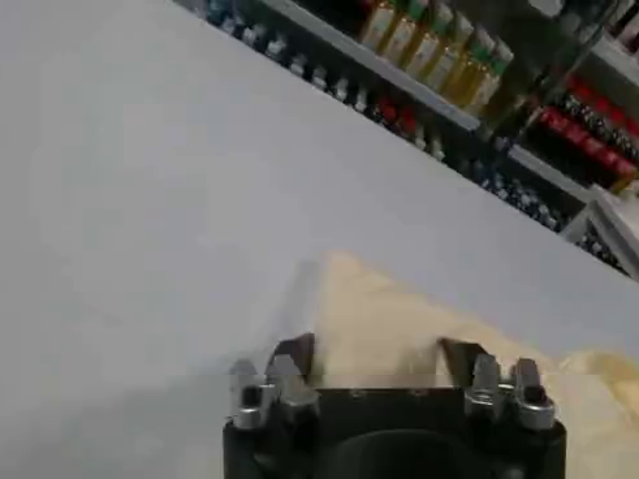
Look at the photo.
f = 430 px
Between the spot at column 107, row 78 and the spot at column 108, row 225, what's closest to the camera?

the spot at column 108, row 225

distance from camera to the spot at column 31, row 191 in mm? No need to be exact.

219 mm

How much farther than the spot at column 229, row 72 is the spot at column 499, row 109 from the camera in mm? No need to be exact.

759 mm

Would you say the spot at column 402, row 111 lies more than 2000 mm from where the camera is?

no

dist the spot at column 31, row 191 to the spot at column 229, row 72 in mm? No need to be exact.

273 mm

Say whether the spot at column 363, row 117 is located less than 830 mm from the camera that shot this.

yes

